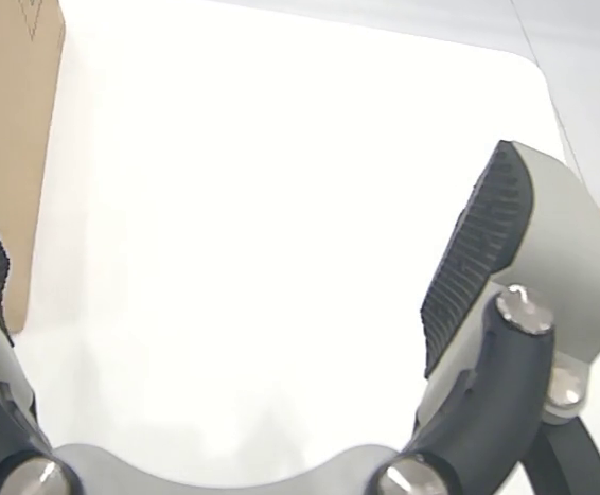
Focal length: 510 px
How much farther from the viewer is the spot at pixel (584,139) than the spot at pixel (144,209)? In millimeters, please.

approximately 997 mm

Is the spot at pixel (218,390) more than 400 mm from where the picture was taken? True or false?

false

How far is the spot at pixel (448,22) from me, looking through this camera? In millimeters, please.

approximately 1509 mm

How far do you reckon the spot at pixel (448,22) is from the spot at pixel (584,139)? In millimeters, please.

approximately 501 mm

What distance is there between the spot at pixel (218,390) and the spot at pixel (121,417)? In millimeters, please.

approximately 53 mm

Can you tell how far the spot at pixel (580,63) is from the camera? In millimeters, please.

approximately 1501 mm

